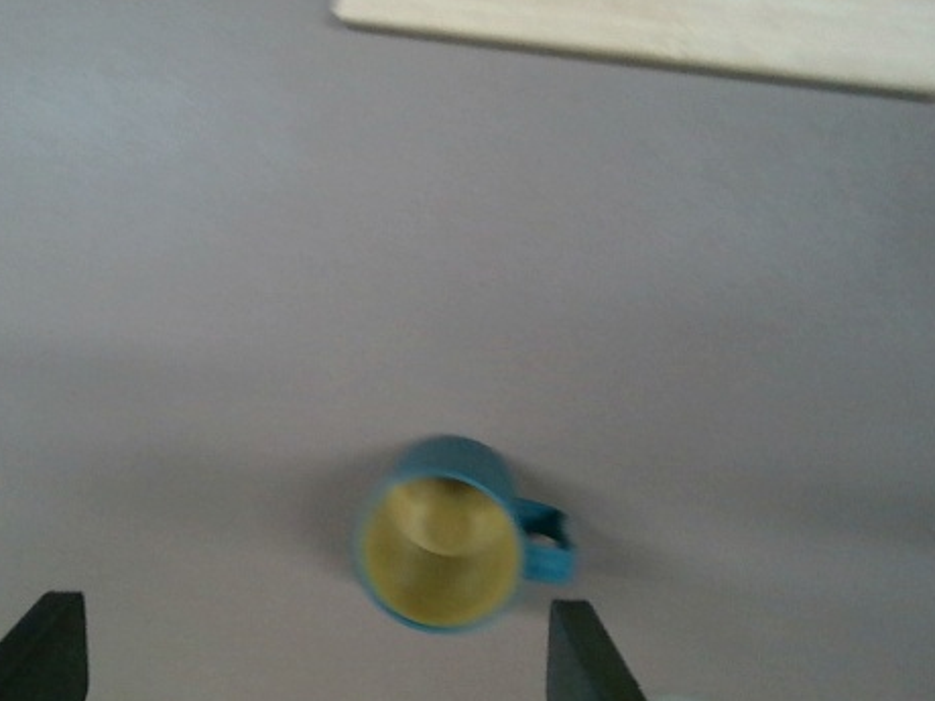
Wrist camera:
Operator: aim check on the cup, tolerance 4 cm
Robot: No.
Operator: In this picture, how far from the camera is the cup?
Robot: Roughly 43.4 cm.
